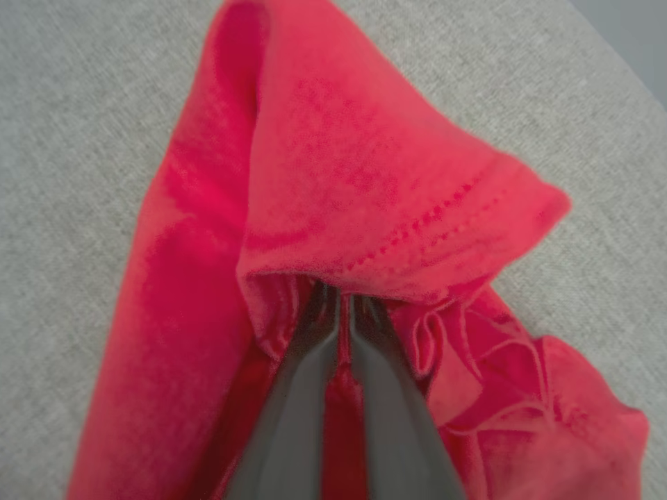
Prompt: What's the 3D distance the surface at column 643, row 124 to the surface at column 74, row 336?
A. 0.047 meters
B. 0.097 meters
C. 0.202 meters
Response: C. 0.202 meters

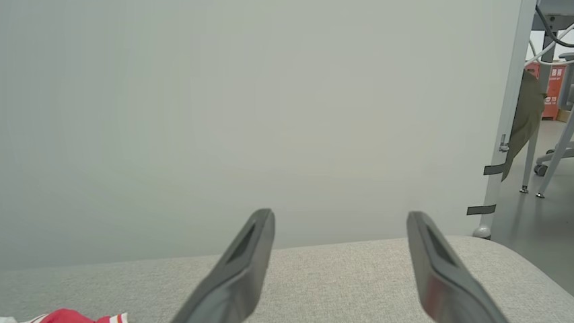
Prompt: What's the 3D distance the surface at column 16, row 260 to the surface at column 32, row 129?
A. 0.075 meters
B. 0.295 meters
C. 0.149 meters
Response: B. 0.295 meters

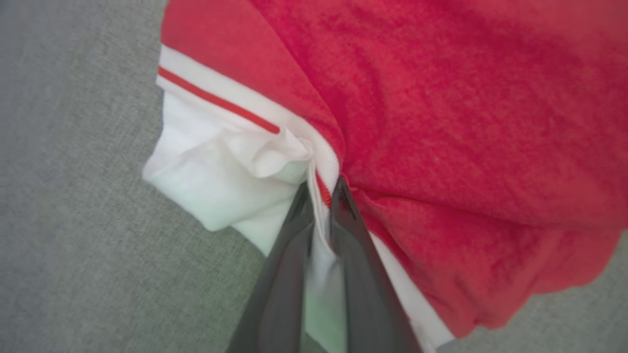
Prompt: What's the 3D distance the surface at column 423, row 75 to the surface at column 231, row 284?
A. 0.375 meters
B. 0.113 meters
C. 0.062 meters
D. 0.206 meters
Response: B. 0.113 meters

